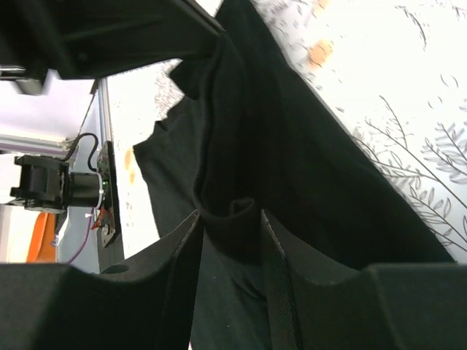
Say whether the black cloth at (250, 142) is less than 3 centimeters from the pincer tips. No.
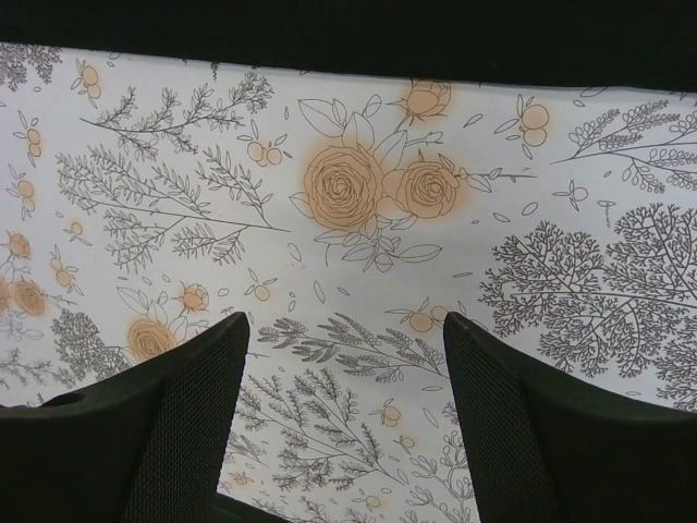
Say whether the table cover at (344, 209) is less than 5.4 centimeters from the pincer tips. No.
